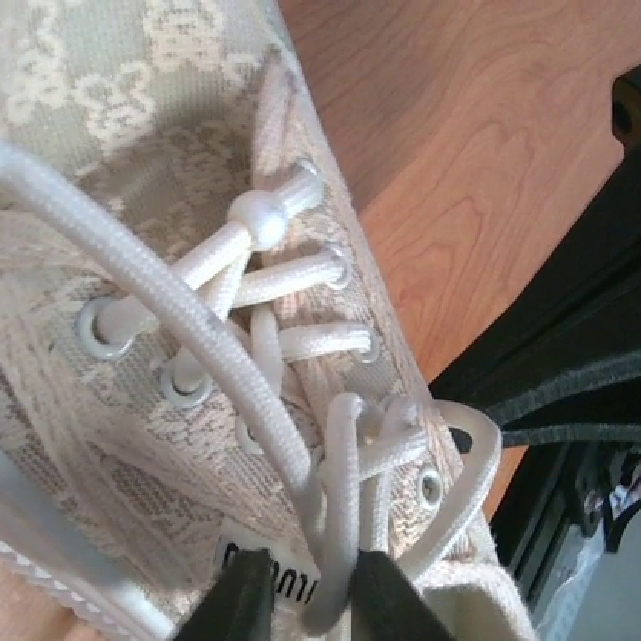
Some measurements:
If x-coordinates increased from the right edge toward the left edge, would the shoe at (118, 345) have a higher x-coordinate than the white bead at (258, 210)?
yes
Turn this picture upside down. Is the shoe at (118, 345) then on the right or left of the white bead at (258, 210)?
right
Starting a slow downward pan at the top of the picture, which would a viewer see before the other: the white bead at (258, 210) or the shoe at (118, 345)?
the white bead
